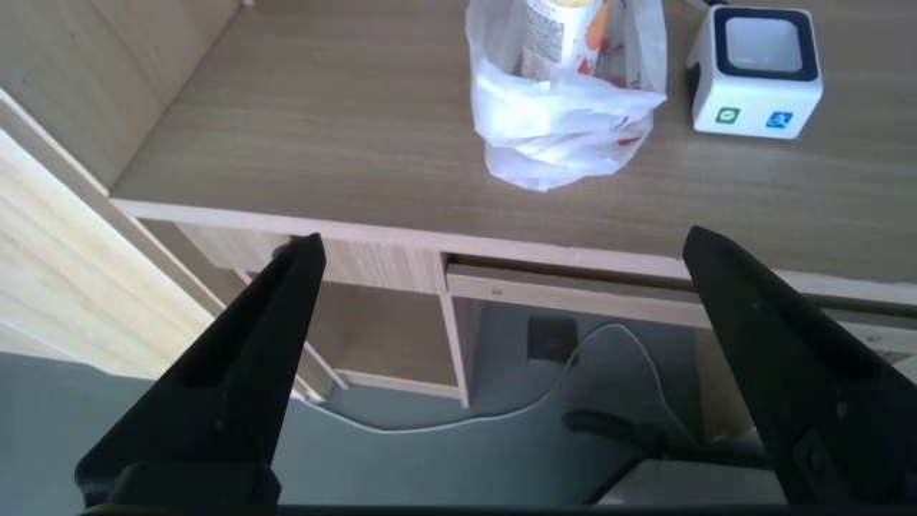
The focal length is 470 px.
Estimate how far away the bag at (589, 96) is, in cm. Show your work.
Actual span ~ 15.8 cm
Edge pixels: (472, 96), (665, 96)
Apparent span = 665 - 472 = 193 px
Distance = focal length * actual span / apparent span = 470 * 15.8 / 193 = 38.5 cm
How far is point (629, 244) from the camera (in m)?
0.389
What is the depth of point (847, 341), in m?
0.085
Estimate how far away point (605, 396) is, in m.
1.006
